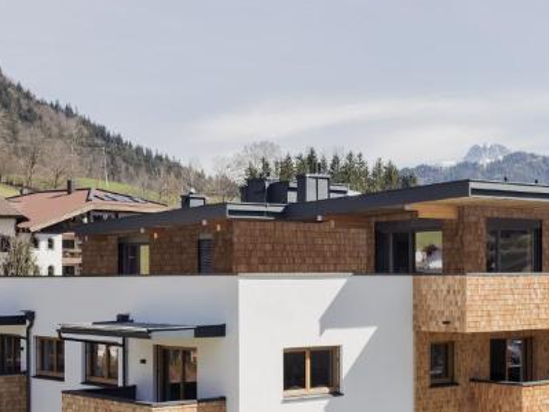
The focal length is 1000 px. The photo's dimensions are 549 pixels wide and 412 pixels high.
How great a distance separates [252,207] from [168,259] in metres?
3.85

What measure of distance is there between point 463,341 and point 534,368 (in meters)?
2.66

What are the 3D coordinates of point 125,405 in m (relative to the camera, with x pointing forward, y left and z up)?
(21.89, 3.17, -4.30)

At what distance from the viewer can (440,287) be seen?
23.5m

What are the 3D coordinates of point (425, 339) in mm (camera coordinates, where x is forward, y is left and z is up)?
(24328, -3717, -3287)

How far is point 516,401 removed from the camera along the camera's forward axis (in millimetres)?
23544

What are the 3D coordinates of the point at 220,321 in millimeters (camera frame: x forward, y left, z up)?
(22239, 1161, -2550)

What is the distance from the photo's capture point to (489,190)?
76.9ft

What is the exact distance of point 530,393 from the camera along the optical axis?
77.3 ft

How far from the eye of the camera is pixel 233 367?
21.8 m

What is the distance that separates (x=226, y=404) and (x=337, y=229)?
6.66 meters

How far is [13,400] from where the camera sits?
2923 cm

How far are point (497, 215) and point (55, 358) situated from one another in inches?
506

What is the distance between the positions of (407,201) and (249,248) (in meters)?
4.59

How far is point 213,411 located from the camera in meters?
21.9

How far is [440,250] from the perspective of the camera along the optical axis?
25.6m

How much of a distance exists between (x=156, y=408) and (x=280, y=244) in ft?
22.5

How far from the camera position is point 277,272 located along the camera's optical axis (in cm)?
2627
